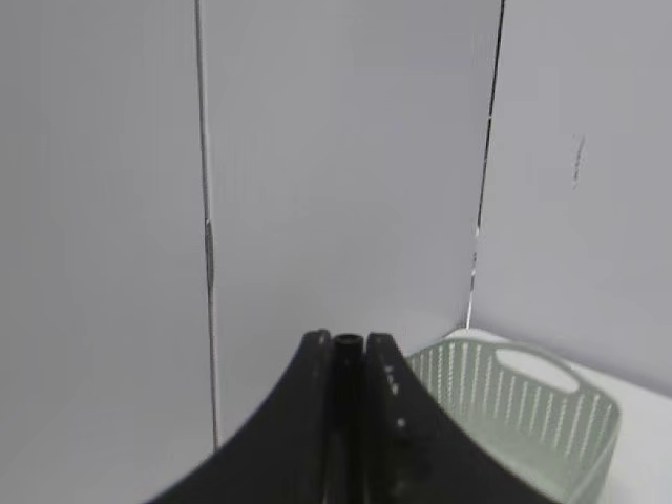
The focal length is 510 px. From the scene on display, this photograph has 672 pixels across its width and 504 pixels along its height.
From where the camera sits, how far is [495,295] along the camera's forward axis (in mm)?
662

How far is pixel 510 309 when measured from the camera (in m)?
0.651

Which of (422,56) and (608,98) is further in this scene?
(608,98)

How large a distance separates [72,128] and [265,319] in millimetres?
197

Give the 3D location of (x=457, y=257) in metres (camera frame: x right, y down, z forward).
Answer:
(0.149, 0.030, 0.632)

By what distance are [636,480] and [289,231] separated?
1.111ft

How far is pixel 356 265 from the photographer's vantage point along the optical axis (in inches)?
18.71

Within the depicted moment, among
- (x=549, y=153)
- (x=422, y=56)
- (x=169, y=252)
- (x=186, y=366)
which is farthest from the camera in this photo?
(x=549, y=153)

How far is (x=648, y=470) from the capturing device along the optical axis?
16.59 inches

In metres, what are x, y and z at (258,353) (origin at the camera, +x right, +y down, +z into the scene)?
(-0.060, 0.093, 0.402)

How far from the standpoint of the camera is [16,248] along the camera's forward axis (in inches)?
10.10

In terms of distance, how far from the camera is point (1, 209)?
0.248 metres

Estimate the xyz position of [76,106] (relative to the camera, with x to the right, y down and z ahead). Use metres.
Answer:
(-0.131, -0.064, 0.263)

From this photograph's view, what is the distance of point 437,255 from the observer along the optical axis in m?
0.591

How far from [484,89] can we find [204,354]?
0.430m

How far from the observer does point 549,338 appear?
2.044 feet

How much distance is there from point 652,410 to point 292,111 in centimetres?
44.5

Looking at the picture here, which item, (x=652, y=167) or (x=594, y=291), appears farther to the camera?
(x=594, y=291)

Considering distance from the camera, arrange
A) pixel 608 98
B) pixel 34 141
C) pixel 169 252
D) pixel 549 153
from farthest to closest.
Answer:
pixel 549 153
pixel 608 98
pixel 169 252
pixel 34 141

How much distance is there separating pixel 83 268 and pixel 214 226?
8.6 cm

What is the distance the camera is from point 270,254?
0.388m

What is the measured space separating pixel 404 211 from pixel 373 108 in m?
0.119

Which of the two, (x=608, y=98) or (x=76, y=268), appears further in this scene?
(x=608, y=98)
